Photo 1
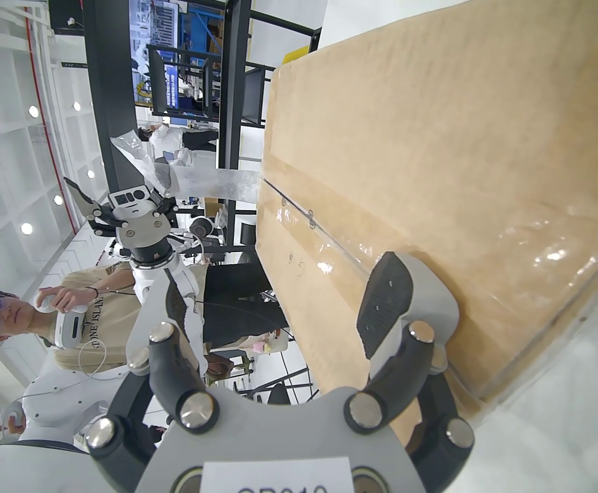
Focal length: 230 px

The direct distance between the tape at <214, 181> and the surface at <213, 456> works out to 32 cm.
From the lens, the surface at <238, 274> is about 105 cm away.
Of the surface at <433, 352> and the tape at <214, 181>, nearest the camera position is the surface at <433, 352>.
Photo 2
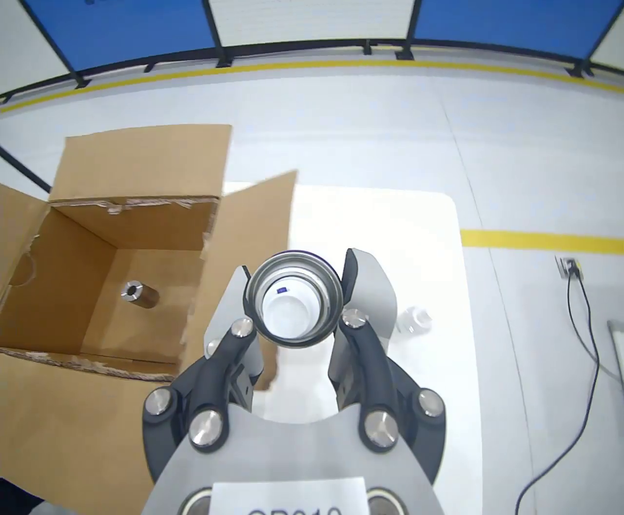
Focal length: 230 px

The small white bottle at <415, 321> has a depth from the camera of 28 cm.
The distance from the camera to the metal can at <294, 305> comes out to 10 cm.
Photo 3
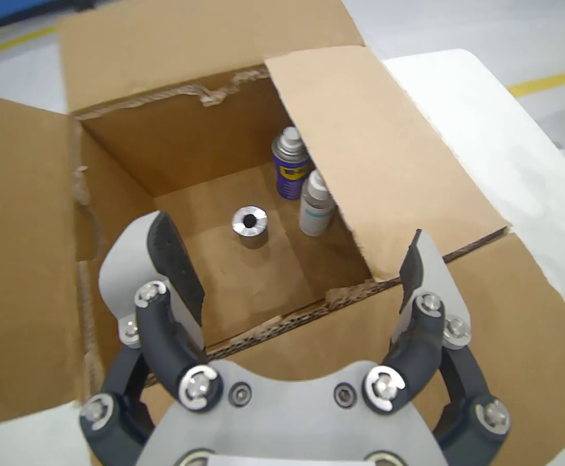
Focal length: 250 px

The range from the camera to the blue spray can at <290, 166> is 28 cm.
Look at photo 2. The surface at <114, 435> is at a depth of 20 cm.
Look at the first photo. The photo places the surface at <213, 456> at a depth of 5 cm.
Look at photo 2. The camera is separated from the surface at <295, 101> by 169 cm.
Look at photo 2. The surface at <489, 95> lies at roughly 158 cm from the camera.
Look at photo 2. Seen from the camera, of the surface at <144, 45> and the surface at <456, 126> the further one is the surface at <144, 45>.
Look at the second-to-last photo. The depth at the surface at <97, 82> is 204 cm.
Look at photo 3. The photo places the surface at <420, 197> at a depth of 18 cm.
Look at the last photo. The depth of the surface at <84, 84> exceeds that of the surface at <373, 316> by 7 cm.
